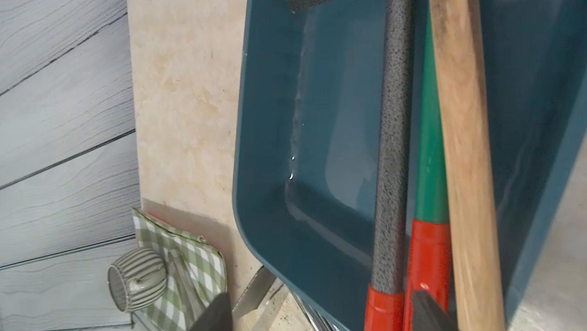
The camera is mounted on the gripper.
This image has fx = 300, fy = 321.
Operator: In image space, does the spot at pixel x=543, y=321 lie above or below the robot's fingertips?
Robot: below
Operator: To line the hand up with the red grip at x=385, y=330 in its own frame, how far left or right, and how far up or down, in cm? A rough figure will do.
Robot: 4 to the right, then 10 down
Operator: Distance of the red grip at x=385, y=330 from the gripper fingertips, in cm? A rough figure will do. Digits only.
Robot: 12
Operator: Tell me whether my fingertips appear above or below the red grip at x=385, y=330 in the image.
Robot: above
